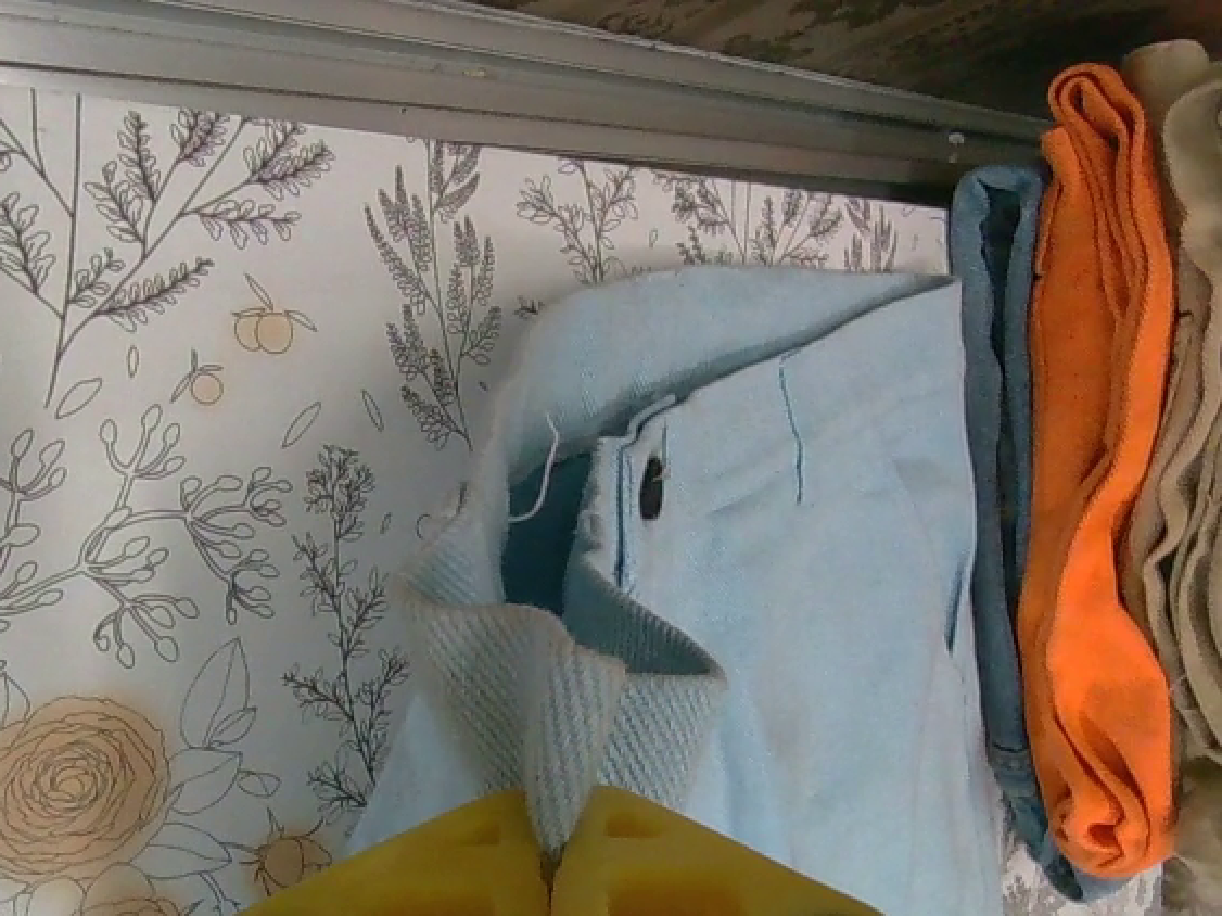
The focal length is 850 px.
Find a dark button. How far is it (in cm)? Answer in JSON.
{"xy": [650, 493], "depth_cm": 24.4}
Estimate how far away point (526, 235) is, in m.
0.233
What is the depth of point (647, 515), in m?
0.244
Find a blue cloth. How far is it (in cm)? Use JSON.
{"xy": [993, 229], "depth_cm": 34.8}
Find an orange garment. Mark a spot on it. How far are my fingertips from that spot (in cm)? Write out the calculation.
Where the fingertips would meet: pixel (551, 831), depth: about 9.4 cm
Orange garment: pixel (1103, 291), depth: about 31.8 cm
Ahead = object depth - fingertip depth = 31.8 - 9.4 = 22.4 cm
Right of the fingertips: about 21.5 cm
Down from the fingertips: about -12.2 cm
Distance = sqrt(ahead^2 + right^2 + down^2) = sqrt(22.4^2 + 21.5^2 + (-12.2)^2) = 33.4 cm
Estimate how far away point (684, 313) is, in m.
0.256
